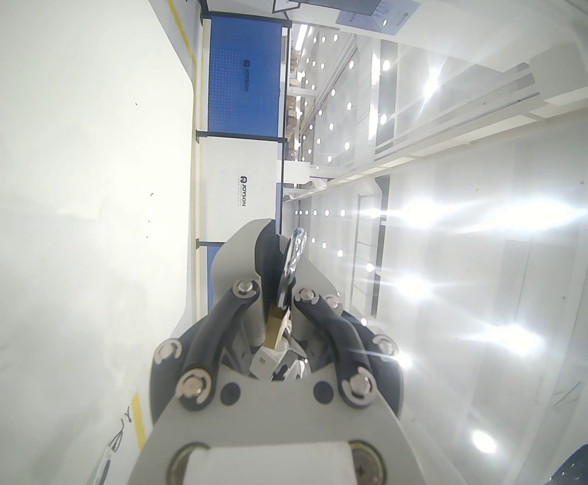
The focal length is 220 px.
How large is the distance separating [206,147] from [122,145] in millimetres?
2935

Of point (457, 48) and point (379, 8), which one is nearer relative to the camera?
point (379, 8)

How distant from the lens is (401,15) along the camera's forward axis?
242.6 cm

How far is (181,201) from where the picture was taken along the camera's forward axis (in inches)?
20.49

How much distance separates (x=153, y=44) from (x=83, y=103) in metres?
0.20

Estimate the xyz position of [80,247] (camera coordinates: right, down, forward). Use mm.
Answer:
(-205, 6, 209)

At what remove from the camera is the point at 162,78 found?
357 mm

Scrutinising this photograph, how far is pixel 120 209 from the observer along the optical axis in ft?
0.90

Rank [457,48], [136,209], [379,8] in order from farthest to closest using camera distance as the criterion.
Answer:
[457,48]
[379,8]
[136,209]

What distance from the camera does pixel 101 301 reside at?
0.25m

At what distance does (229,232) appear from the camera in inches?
120.57

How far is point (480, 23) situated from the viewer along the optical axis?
2360 mm

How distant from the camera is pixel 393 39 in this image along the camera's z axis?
2854 mm

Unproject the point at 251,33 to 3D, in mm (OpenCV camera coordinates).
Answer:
(-451, -2692, 2689)

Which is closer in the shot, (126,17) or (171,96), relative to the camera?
(126,17)

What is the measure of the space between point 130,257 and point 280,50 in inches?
138.42

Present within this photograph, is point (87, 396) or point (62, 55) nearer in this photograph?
point (62, 55)

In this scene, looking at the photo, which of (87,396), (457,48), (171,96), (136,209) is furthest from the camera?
(457,48)

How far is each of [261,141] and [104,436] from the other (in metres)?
3.06

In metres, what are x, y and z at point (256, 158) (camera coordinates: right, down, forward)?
(-0.388, -1.116, 2.903)

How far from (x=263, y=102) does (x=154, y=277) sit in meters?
3.07

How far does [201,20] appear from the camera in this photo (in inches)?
101.94

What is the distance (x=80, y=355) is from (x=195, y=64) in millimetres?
3477
